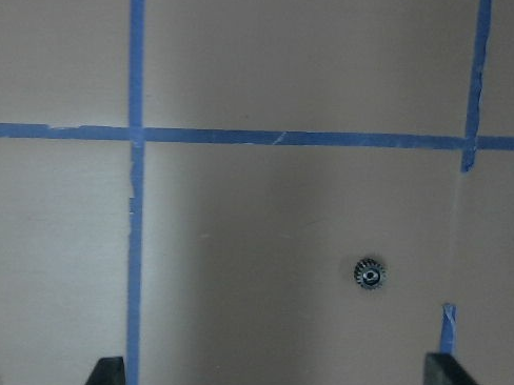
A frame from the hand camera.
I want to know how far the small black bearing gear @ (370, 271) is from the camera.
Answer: 36.8 centimeters
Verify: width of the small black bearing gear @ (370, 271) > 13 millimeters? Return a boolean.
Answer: true
